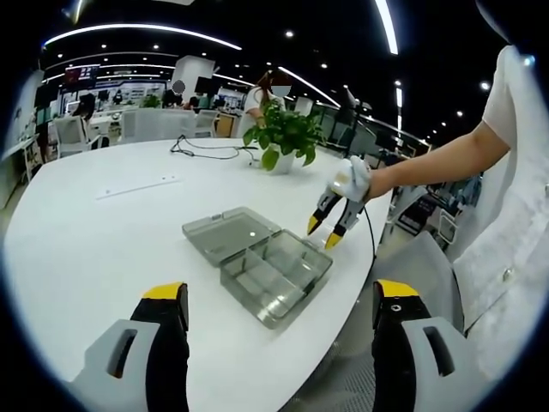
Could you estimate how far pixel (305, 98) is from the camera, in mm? 4769mm
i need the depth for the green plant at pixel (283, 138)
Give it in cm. 68cm
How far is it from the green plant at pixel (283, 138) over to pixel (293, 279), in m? 0.55m
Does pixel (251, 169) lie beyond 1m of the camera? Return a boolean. False
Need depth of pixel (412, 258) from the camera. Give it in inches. 11in
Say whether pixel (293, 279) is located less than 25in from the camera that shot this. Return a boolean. True
